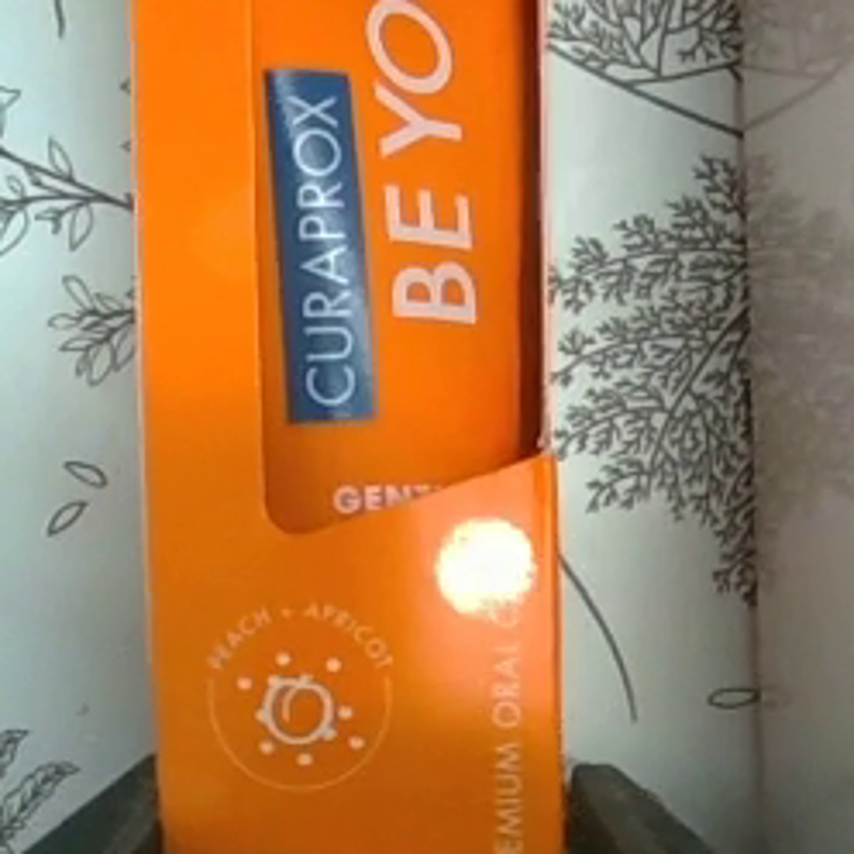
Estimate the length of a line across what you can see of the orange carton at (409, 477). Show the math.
Real size ≈ 3.6 cm
Endpoints: (147, 484), (553, 474)
Apparent size = √((553 − 147)² + (484 − 474)²) = 406 px
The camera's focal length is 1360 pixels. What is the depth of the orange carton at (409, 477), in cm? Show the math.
Distance from the camera = focal length × real size ÷ apparent size = 1360 × 3.6 ÷ 406 = 12.1 cm
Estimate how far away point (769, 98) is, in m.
0.140
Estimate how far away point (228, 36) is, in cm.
11.6
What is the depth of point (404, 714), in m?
0.121
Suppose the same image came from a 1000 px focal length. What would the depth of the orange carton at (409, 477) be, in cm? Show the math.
Distance from the camera = focal length × real size ÷ apparent size = 1000 × 3.6 ÷ 406 = 8.9 cm
